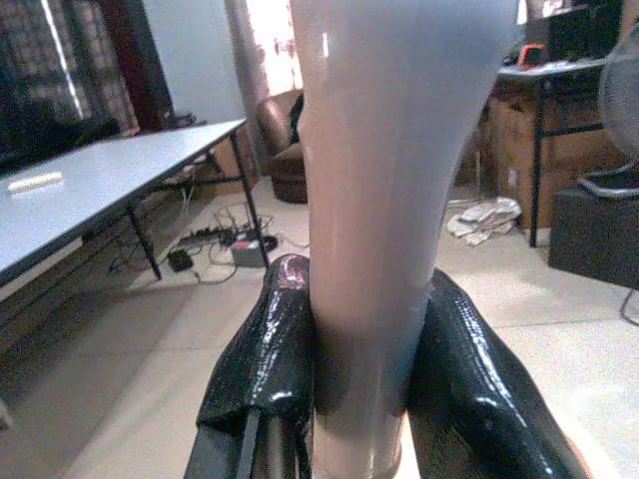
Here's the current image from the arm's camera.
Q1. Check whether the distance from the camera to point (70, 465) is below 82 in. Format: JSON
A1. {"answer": true}

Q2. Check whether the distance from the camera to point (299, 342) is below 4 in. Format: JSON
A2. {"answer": true}

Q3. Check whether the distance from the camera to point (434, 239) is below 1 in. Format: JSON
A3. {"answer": false}

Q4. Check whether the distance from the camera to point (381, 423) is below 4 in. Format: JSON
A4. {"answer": true}

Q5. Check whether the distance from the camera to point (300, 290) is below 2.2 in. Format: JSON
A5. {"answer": false}

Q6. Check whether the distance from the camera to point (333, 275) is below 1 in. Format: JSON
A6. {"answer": false}

